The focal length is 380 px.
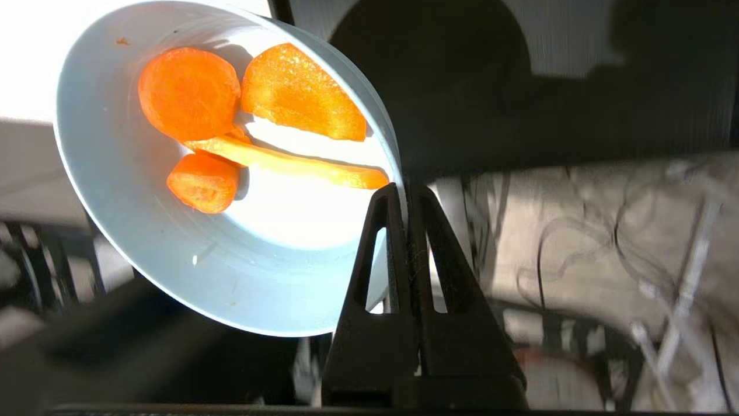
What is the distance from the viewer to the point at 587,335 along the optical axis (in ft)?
3.930

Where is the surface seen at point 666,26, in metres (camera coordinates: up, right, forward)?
(0.089, 0.146, 0.182)

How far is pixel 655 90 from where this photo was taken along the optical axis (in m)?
0.193

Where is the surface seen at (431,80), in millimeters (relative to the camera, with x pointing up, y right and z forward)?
(76, 36, 225)

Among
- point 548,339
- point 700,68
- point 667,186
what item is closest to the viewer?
point 700,68

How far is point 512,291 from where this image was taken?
1229 mm

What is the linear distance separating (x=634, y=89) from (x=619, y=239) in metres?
1.055

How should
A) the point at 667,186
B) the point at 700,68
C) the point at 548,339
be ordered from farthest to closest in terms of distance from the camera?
the point at 548,339 → the point at 667,186 → the point at 700,68

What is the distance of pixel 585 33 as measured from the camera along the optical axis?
19.3 cm

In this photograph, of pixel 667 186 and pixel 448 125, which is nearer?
pixel 448 125

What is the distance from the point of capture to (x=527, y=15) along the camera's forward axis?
198 mm

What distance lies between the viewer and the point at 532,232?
1.133 metres

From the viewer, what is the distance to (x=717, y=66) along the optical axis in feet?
0.596

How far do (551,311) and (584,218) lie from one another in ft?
1.113

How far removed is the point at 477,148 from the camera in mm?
232

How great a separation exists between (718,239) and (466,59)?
1.178 metres

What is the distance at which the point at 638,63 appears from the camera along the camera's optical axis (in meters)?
0.191

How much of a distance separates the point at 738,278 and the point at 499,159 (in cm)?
124.0

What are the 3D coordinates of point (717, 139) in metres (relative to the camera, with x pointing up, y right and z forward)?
(0.036, 0.181, 0.193)

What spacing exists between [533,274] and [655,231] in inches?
13.69

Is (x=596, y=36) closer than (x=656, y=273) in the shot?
Yes
